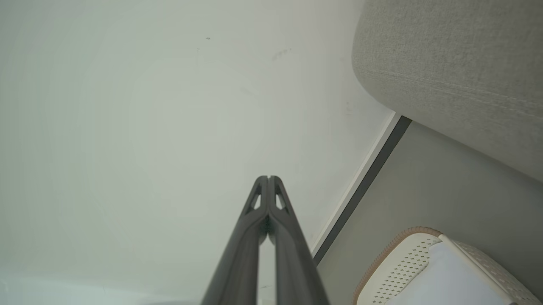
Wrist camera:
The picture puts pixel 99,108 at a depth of 50.2 centimeters.
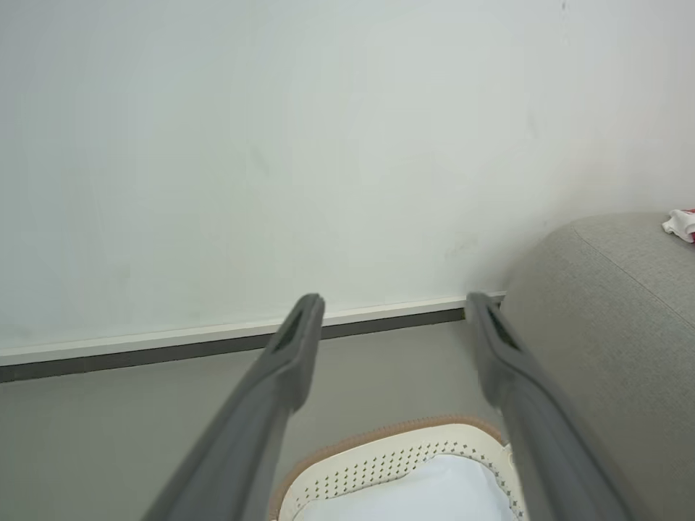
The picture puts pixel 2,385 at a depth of 61.0 centimeters.
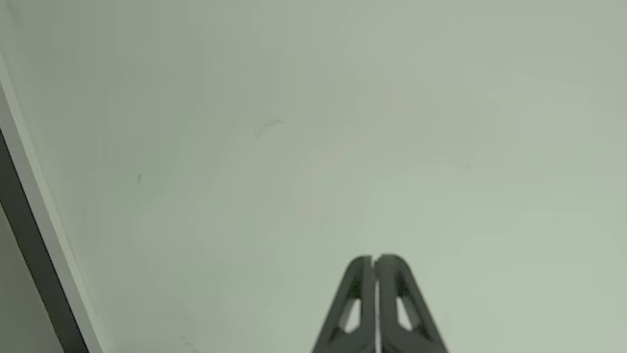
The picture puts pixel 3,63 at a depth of 59.7 centimeters.
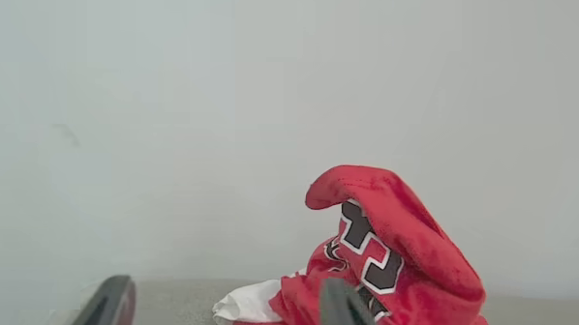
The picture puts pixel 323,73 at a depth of 58.6 centimeters.
